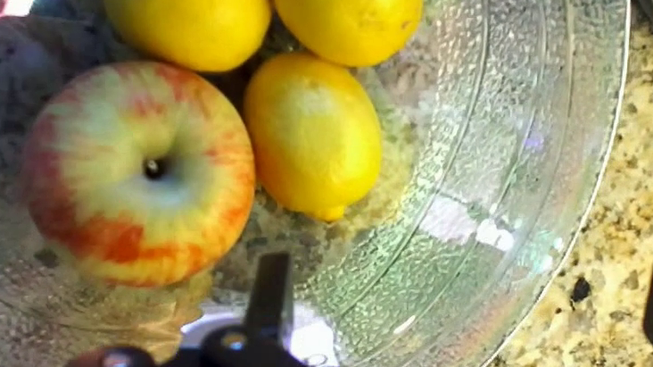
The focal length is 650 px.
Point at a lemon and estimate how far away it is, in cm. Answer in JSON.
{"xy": [313, 137], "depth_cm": 25.2}
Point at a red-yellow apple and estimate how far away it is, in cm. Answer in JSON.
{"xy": [141, 174], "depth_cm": 22.6}
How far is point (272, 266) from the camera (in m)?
0.147
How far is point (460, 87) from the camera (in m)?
0.312
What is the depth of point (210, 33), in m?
0.234
